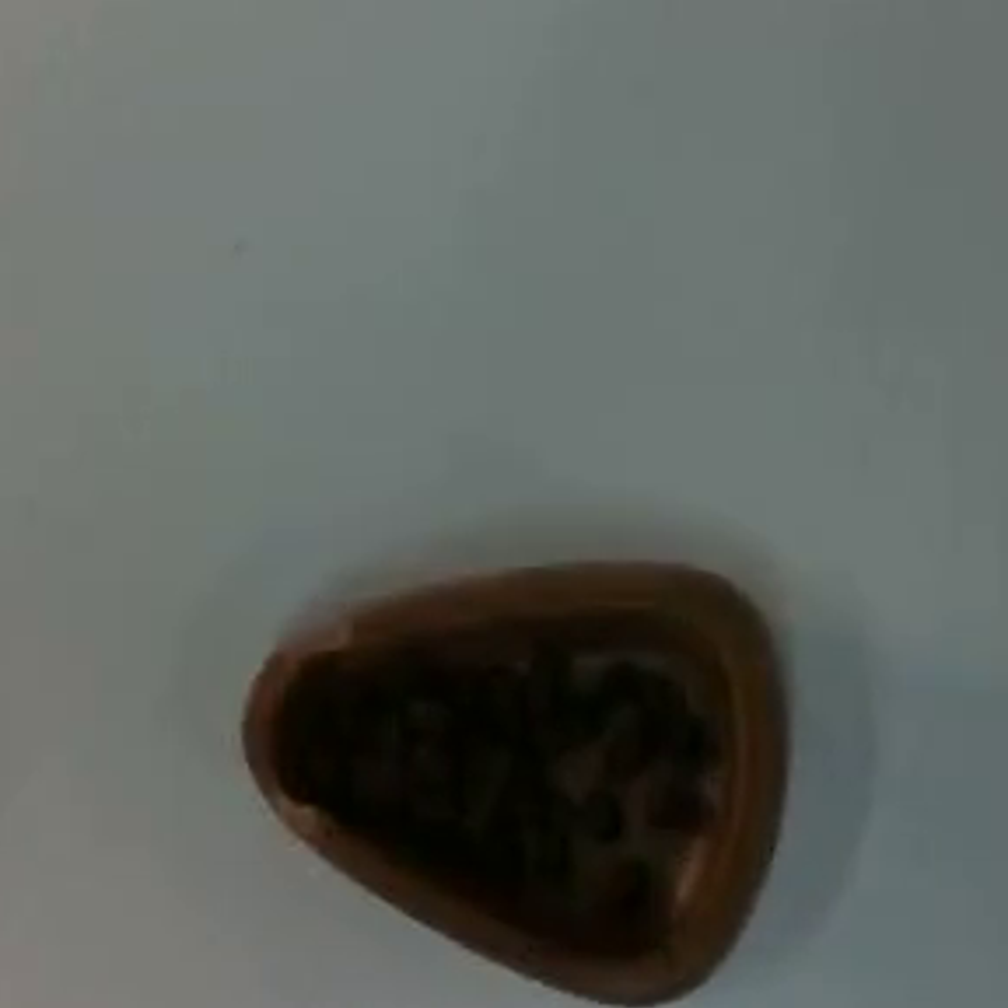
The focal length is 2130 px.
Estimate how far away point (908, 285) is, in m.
0.39
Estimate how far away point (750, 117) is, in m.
0.39
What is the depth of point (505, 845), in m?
0.37
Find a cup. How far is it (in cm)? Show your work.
Position in the image: (526, 768)
Opposite edges: (257, 784), (785, 784)
Size in pixels = 785 − 257 = 528 px
Real size ≈ 9.2 cm
Distance from the camera = focal length × real size ÷ size in pixels = 2130 × 9.2 ÷ 528 = 37.1 cm
